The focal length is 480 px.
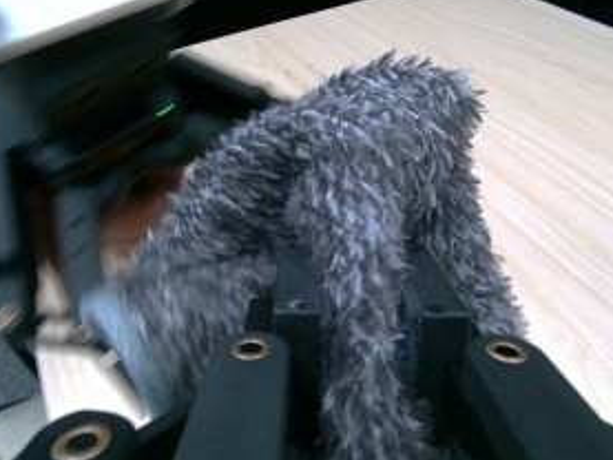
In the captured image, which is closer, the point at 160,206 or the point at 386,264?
the point at 386,264

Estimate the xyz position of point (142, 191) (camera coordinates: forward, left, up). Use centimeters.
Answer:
(18.6, 6.3, 1.5)

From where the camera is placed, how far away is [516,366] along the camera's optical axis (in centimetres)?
6.6

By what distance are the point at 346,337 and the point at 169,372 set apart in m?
0.03

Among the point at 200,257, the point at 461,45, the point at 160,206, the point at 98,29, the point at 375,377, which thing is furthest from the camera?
the point at 461,45

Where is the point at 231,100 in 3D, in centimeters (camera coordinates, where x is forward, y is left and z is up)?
(17.3, 2.7, 4.6)

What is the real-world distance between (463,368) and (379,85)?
0.177 feet

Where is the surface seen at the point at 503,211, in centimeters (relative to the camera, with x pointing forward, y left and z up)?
(32.1, -13.1, 1.2)

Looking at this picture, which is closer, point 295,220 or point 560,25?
point 295,220

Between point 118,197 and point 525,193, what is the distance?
27.7 cm

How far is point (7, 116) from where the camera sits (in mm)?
145

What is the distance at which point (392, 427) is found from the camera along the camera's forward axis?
7.3cm

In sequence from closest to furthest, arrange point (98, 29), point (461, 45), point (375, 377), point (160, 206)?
point (375, 377) → point (98, 29) → point (160, 206) → point (461, 45)

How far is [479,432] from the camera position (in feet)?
0.21

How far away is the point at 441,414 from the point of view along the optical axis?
3.06 inches

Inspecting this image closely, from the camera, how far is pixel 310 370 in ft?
0.24

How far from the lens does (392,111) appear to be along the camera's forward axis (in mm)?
89

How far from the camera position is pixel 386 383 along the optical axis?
0.244ft

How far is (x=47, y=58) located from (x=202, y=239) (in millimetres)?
77

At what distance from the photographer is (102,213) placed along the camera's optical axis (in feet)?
0.49

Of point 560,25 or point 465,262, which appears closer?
point 465,262
